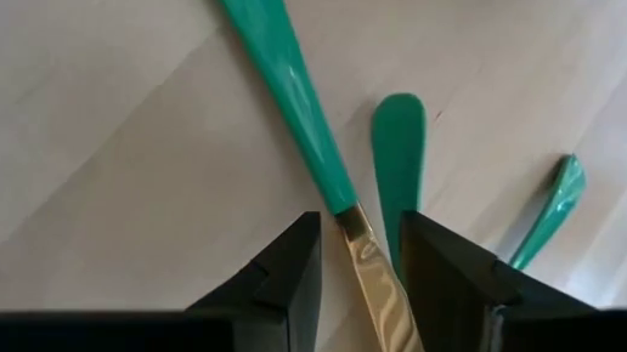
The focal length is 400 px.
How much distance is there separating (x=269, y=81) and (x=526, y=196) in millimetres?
126

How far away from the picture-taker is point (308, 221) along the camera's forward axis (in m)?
0.097

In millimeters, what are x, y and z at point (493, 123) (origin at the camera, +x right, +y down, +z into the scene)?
(71, -21, 154)

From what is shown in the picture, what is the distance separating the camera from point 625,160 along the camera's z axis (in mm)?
198

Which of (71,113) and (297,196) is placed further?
(297,196)

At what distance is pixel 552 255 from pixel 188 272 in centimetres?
16.4

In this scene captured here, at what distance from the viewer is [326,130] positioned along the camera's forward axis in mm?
114

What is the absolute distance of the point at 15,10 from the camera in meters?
0.087

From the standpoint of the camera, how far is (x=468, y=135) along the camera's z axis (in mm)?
149

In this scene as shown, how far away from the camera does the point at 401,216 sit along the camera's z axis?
10.3cm

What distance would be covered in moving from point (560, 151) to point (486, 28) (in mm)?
71

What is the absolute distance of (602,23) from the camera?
174mm

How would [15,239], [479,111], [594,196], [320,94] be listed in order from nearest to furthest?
[15,239] → [320,94] → [479,111] → [594,196]

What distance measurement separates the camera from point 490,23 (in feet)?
0.478

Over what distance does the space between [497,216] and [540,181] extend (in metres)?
0.029

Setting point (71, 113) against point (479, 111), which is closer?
point (71, 113)

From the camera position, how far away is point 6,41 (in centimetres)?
8.7

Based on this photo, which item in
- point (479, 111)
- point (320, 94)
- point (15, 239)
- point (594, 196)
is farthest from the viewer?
point (594, 196)

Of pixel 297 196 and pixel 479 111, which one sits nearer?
pixel 297 196

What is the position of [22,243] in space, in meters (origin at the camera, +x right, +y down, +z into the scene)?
(-0.070, 0.016, 0.095)

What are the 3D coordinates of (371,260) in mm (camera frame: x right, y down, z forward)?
(18, 27, 126)

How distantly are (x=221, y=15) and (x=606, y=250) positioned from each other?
219mm

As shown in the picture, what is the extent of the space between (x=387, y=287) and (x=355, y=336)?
23 millimetres
